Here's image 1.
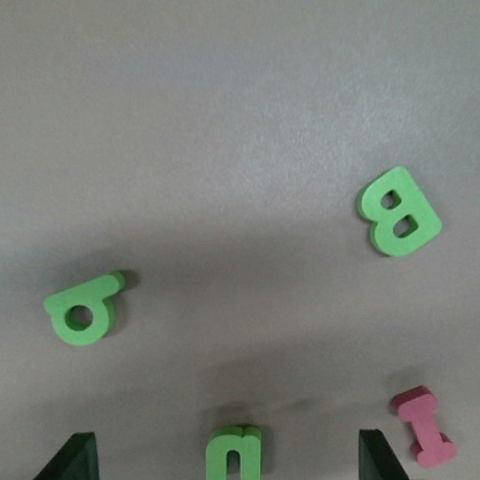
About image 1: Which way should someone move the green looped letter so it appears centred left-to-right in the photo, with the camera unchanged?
right
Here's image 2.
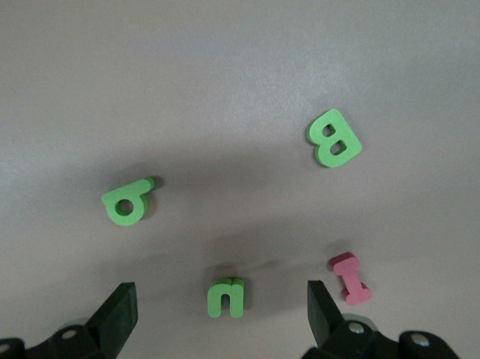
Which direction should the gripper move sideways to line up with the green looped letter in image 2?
left
